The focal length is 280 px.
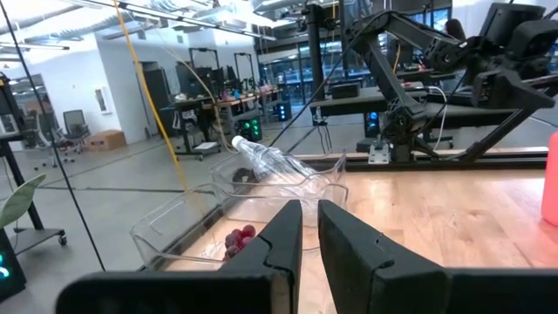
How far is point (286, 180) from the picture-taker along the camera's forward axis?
1.746 ft

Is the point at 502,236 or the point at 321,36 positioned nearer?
the point at 502,236

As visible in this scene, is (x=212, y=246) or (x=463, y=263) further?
(x=212, y=246)

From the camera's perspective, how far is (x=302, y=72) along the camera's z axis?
531.0cm

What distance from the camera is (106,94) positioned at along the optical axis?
230.94 inches

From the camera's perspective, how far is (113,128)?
19.939 ft

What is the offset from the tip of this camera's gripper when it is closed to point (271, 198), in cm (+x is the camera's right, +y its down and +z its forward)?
(-2.7, 5.1, 39.9)

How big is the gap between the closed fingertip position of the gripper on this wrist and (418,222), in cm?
43.8

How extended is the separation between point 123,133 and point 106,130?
0.392 metres

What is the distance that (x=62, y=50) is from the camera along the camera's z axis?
5.615 metres

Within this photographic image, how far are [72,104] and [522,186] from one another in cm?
733.1

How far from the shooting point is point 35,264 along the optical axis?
7.236ft

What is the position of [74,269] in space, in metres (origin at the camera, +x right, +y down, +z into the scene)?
(-1.534, 0.812, 2.071)

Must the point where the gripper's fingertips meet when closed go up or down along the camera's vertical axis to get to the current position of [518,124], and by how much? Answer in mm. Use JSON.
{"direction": "up", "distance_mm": 96}

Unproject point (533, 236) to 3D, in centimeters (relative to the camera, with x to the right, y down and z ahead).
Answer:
(36.1, 11.1, 40.0)

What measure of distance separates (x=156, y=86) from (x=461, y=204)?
542.9cm

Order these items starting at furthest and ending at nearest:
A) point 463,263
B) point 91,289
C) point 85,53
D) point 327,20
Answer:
point 85,53 > point 327,20 > point 463,263 > point 91,289

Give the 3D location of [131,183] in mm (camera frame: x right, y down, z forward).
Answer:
(-2054, 327, 3845)

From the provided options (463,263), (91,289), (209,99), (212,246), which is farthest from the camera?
(209,99)

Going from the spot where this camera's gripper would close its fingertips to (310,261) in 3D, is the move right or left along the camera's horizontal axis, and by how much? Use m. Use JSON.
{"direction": "right", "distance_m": 0.033}

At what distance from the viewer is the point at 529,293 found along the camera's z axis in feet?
0.115

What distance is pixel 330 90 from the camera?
48.77 inches

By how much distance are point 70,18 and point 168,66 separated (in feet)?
6.439

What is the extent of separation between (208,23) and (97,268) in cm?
479.4

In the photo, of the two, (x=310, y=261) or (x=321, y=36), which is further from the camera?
(x=321, y=36)

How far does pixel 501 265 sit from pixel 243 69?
18.888 feet

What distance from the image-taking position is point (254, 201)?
530 mm
